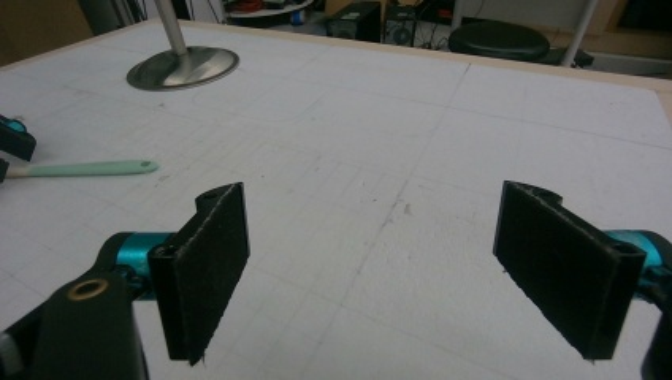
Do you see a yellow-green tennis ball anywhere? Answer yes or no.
No.
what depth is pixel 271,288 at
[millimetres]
200mm.
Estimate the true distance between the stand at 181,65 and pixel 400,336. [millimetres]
435mm.
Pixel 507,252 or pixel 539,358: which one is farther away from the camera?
Pixel 539,358.
